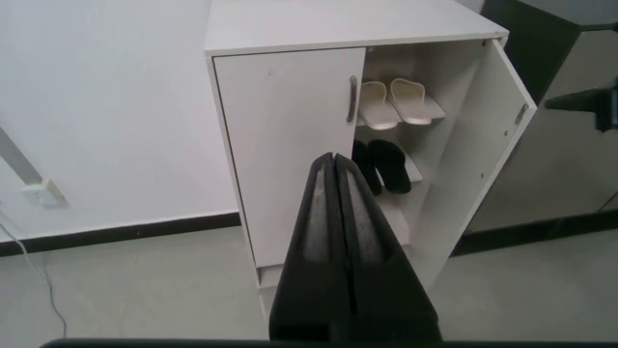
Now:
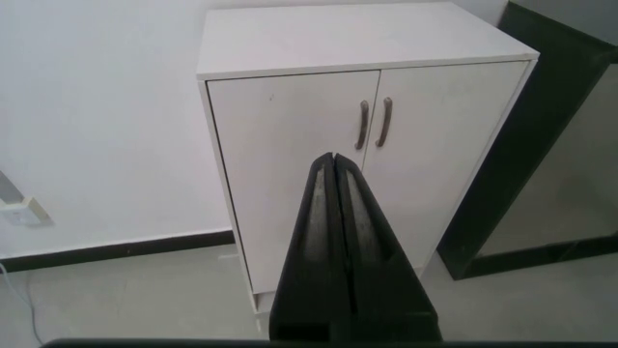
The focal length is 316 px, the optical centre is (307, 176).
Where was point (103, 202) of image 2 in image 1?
[116, 184]
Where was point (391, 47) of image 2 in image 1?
[376, 28]
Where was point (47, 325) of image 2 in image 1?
[65, 301]
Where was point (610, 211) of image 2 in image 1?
[592, 187]
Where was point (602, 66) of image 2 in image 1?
[566, 43]
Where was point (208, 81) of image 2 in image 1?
[214, 57]
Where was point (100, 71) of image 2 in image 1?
[115, 58]
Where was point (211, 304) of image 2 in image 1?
[217, 280]
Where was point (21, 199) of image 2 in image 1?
[40, 180]
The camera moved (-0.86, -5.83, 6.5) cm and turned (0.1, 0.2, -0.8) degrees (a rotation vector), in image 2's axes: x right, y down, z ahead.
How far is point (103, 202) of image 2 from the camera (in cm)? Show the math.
Match in image 1: (116, 184)
Lens distortion: small
With the camera's turn undone = (116, 184) rotated by (-0.1, -0.2, 0.8) degrees = (114, 182)
Parallax in y = 182 - 202 = -20 px
Pixels from centre = 182 - 176 = 6 px
Depth = (focal length * move down - pixels from centre * move ahead) / parallax = (316 * (-5.83) - 6 * 6.5) / (-20) = (-1842.28 - 39) / (-20) = -1881.28 / (-20) = 94.1 cm
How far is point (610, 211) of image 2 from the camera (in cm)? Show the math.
Match in image 1: (592, 187)
Lens distortion: too large to triangulate
Estimated depth: about 101.0 cm
